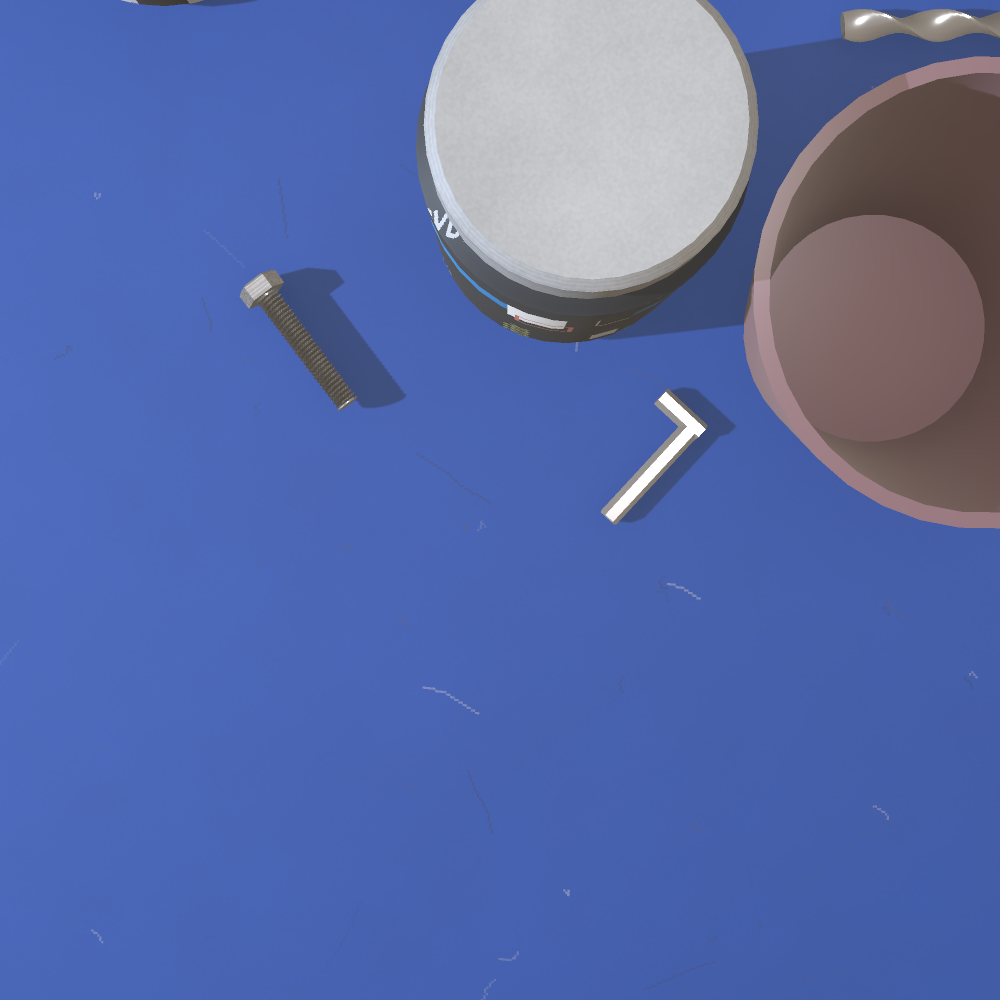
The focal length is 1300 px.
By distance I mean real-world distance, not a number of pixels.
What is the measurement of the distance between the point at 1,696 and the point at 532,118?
20.1cm

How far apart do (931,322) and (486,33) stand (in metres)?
0.147

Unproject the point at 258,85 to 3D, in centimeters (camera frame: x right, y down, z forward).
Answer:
(-5.9, -10.2, 31.8)

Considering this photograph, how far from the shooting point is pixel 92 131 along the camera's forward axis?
1.046 ft

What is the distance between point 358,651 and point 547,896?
0.078 metres

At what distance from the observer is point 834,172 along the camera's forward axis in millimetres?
270

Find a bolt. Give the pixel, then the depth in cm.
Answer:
[296,335], 31.4 cm

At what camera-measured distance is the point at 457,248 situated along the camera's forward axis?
0.244 metres

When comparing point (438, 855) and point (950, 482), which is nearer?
point (950, 482)

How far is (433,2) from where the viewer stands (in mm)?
317

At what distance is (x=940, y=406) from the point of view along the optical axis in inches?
12.52

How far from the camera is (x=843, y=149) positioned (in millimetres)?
255

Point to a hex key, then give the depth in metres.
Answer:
[659, 458], 0.318 metres

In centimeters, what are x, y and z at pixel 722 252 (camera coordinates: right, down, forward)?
(5.5, -6.1, 32.0)

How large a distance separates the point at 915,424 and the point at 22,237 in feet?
0.736

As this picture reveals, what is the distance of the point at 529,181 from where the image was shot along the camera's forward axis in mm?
225

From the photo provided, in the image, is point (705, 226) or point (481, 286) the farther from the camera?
point (481, 286)

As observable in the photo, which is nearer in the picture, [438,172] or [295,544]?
[438,172]

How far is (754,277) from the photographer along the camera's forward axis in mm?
241
